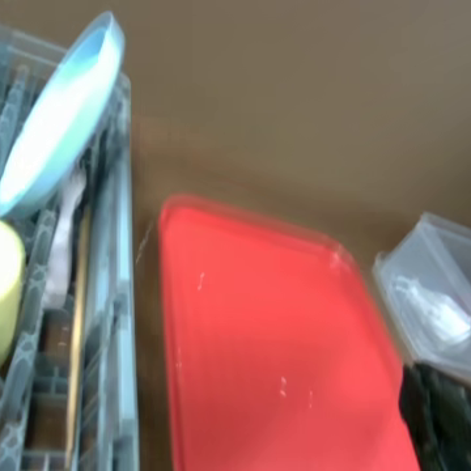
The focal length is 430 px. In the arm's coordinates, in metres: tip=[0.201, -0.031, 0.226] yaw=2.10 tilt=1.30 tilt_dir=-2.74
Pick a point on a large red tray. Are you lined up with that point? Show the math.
Large red tray: pixel (271, 342)
Spot straight below the gripper: below the image
Offset right in the image: about 0.197 m
Offset up in the image: about 0.204 m
Image right, in the arm's axes = (cos(yaw), sin(yaw)) = (cos(2.10), sin(2.10)) = (-0.505, 0.863)
Image up, in the arm's axes = (-sin(yaw), cos(yaw)) = (-0.863, -0.505)
Move = offset right * image right + offset up * image up = 0.197 * (-0.505, 0.863) + 0.204 * (-0.863, -0.505) = (-0.276, 0.067) m
New position = tip + move = (0.201, -0.031) + (-0.276, 0.067) = (-0.075, 0.036) m
Distance to move = sqrt((-0.276)^2 + 0.067^2) = 0.284 m
Lined up (within 0.02 m)? 0.284 >= 0.02, so no
